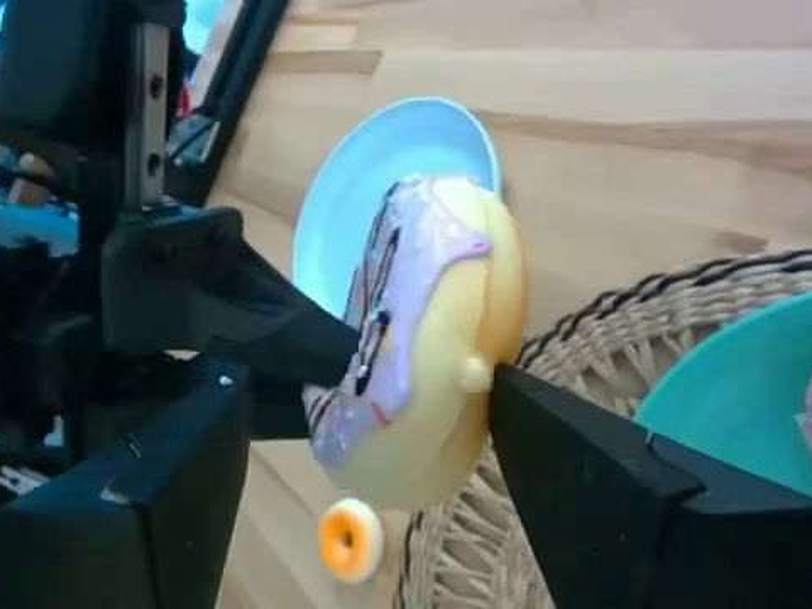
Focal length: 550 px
Please report the left/right offset of the light-blue plate seen at x=423, y=136 from the gripper.
=> 5.7cm to the right
Please report the left/right offset of the green plate seen at x=724, y=403 from the gripper.
=> 14.6cm to the right
In the image seen by the wrist camera, must the arm shift upward or downward to aim at the light-blue plate seen at x=423, y=136?
=> up
Going by the picture from the wrist, should the gripper shift up or shift down to point at the green plate seen at x=724, y=403?
=> down
Quick check: fingertips to the green plate seen at x=724, y=403, along the approach axis, how far?
=> 9.1cm
